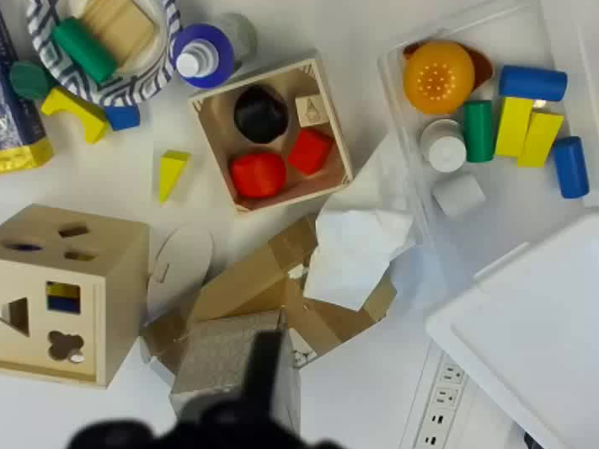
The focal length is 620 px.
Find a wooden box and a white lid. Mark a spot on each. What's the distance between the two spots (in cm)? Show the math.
Wooden box: pixel (56, 268), depth ≈ 59.3 cm
White lid: pixel (532, 327), depth ≈ 63.7 cm
Difference in the image plane ≈ 47.4 cm
Depth difference = 63.7 - 59.3 = 4.4 cm
Straight-line distance = sqrt(difference in the image plane^2 + depth difference^2) = sqrt(47.4^2 + 4.4^2) = 47.6 cm
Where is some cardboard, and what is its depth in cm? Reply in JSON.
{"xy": [255, 287], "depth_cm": 69.0}
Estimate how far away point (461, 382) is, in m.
0.829
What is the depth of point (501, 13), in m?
0.620
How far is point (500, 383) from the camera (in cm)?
66.9
